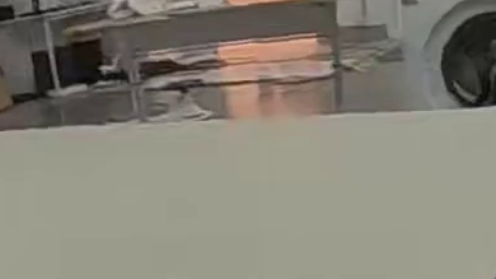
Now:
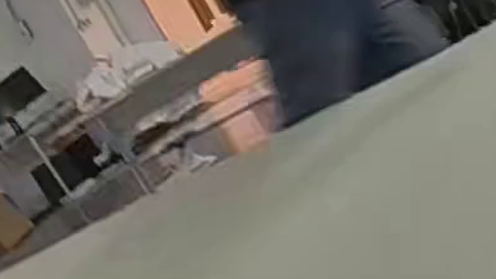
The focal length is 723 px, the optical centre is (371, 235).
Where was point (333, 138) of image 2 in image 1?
[351, 143]
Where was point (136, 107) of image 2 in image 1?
[157, 36]
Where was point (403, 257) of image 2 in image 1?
out of view
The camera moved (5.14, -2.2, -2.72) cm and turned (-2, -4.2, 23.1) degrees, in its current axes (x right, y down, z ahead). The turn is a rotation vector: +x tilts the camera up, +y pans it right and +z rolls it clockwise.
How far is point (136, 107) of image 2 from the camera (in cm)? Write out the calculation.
In image 1: (157, 36)
Lens distortion: too large to triangulate
Depth ≈ 238.8 cm
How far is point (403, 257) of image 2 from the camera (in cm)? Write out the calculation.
In image 1: out of view, so can't triangulate
Depth ≈ 58.8 cm
